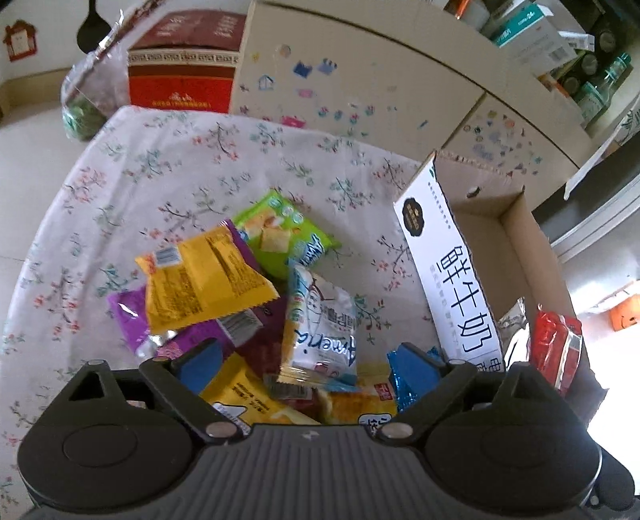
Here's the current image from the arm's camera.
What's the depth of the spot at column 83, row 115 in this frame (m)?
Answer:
0.478
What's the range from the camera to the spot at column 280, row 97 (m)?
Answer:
0.283
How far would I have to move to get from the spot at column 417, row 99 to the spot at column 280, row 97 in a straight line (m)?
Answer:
0.152
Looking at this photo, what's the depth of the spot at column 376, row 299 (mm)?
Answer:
245
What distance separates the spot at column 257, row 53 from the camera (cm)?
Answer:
23.3
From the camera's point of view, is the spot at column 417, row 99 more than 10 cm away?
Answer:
Yep
